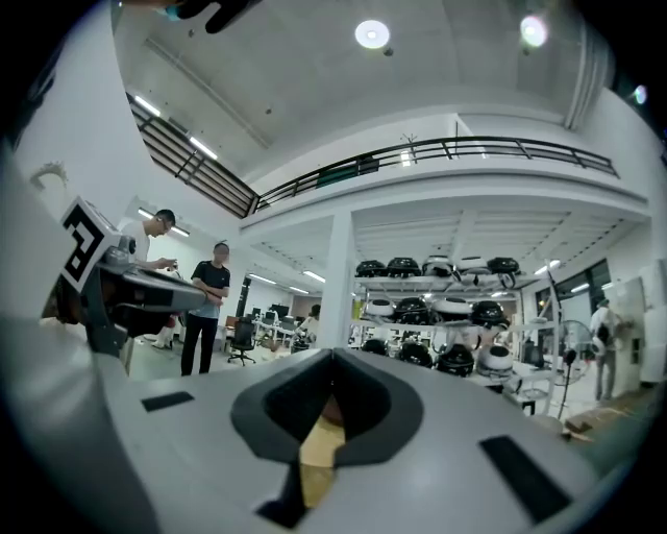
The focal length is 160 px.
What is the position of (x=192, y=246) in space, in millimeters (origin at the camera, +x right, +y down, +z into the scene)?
(-3353, -516, 2958)

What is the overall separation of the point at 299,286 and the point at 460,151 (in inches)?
229.98

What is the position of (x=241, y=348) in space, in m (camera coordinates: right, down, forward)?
(-2.203, 1.896, 3.174)

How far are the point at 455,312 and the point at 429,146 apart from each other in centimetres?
231.1

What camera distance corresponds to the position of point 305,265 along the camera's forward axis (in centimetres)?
448.6

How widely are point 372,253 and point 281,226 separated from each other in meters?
1.92

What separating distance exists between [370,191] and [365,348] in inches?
68.12

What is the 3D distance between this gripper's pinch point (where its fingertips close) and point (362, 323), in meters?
1.39

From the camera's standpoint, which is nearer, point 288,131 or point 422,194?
point 422,194

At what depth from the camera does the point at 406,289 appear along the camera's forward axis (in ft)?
5.84

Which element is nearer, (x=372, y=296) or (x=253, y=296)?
(x=372, y=296)

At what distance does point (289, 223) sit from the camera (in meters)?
2.22

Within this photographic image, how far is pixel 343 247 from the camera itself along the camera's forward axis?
1.63 metres

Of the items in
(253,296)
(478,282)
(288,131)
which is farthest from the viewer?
(253,296)

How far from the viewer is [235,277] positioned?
4.00m

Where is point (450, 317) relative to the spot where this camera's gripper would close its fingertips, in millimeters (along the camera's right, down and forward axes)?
(935, 339, 961)

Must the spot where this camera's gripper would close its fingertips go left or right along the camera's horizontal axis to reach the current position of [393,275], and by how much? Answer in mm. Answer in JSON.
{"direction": "right", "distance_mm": 542}

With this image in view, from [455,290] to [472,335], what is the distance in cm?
76.8

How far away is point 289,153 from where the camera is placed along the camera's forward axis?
11.811 ft

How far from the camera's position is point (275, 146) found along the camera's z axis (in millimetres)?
3997

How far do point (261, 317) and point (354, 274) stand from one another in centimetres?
529.9

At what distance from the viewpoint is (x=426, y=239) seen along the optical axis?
8.075ft

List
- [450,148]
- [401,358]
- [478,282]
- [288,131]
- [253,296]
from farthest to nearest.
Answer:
[253,296], [288,131], [450,148], [401,358], [478,282]

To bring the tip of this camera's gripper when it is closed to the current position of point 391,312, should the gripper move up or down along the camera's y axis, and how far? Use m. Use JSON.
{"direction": "down", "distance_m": 0.353}

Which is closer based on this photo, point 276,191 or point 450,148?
point 450,148

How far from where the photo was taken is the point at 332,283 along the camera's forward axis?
1.55 m

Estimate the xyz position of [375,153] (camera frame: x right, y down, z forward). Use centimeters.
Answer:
(65.6, -183.5, 215.8)
